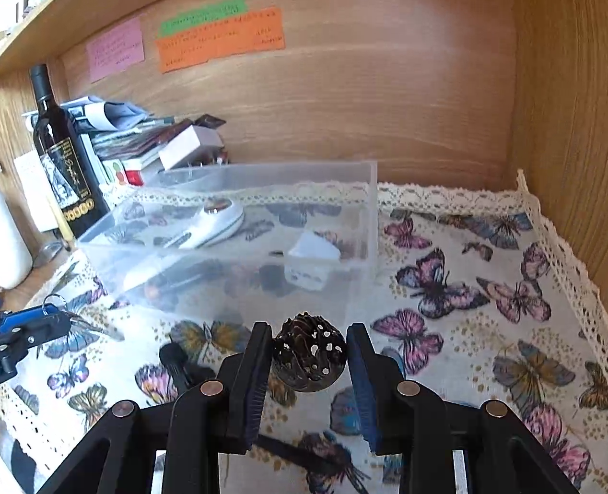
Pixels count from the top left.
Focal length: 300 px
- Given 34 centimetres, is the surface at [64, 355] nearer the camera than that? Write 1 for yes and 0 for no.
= 1
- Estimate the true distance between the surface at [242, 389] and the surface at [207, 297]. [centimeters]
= 14.0
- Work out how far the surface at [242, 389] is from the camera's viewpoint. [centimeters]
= 7.6
